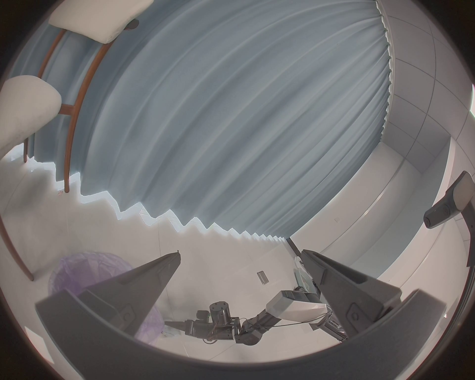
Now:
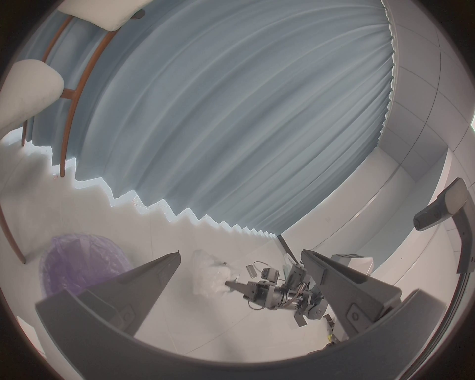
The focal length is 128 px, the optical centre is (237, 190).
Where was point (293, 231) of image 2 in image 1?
[301, 234]
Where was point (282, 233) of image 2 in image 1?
[291, 236]
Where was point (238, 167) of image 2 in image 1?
[244, 173]
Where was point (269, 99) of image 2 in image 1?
[271, 103]
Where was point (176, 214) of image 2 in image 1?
[184, 224]
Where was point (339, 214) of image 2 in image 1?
[348, 213]
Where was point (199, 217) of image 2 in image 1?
[207, 226]
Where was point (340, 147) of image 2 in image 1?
[345, 146]
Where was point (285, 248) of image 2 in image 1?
[295, 251]
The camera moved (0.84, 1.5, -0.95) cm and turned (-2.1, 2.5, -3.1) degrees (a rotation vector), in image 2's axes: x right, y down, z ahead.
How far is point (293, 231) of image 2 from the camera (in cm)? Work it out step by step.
Same point in image 1: (301, 234)
Lens distortion: too large to triangulate
Depth by eye ≈ 226.1 cm
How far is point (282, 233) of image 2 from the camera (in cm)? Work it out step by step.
Same point in image 1: (291, 236)
Lens distortion: small
With the camera's turn undone = (291, 236) rotated by (2.1, -2.5, 3.1) degrees = (282, 233)
Parallax in x = 282 - 282 = 0 px, too small to triangulate
Depth by eye ≈ 235.5 cm
